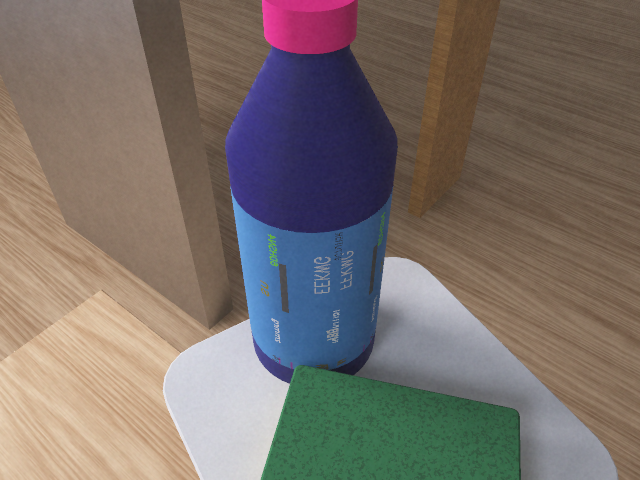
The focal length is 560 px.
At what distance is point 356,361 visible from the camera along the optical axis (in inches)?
10.78

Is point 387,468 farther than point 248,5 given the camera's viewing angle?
No

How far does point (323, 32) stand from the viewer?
16.7 cm

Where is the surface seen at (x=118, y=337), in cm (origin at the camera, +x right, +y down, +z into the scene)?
(-22.6, 10.9, 62.7)

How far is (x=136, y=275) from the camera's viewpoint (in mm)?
1711

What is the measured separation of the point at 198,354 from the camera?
29.0 cm

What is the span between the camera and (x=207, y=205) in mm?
1317

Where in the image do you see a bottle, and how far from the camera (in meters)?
(311,192), 0.188 meters

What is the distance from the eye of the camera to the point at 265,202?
196mm

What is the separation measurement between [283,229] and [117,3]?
0.916 metres

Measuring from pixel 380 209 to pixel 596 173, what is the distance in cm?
213.9

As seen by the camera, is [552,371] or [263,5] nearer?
[263,5]

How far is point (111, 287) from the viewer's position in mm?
1687

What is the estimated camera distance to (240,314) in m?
1.616

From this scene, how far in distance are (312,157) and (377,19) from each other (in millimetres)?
3088

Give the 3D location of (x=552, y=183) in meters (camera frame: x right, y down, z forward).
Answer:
(0.849, -0.206, 2.039)

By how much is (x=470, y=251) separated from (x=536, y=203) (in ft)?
1.188
